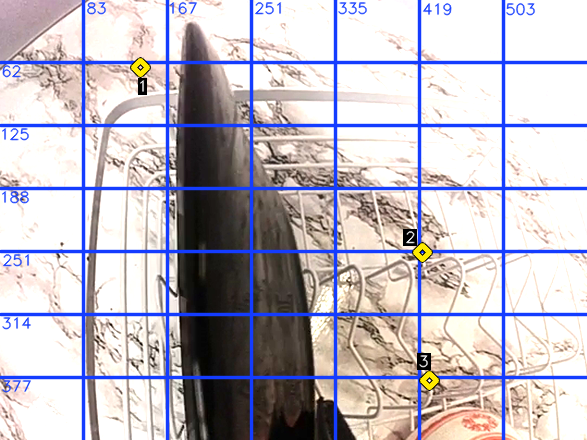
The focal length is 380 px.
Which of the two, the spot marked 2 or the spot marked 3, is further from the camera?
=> the spot marked 2
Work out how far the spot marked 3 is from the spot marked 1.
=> 0.393 m
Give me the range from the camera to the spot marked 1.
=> 0.342 m
